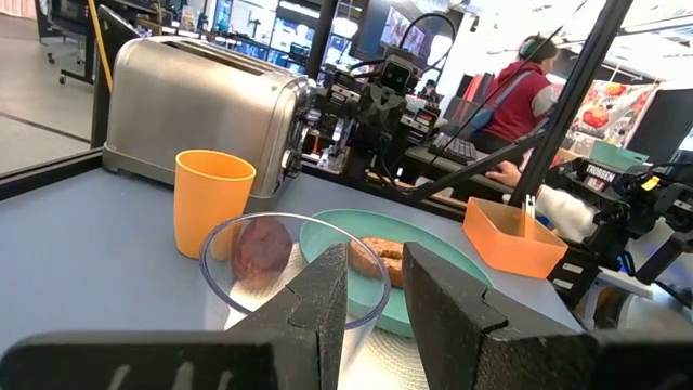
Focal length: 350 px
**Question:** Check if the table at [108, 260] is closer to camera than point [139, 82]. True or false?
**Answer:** true

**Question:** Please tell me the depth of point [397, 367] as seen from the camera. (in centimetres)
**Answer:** 32.2

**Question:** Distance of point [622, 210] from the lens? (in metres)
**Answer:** 0.762

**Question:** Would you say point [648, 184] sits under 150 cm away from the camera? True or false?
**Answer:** true

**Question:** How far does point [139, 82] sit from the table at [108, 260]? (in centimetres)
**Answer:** 24.1

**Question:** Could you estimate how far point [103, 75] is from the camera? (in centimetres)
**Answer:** 120.2

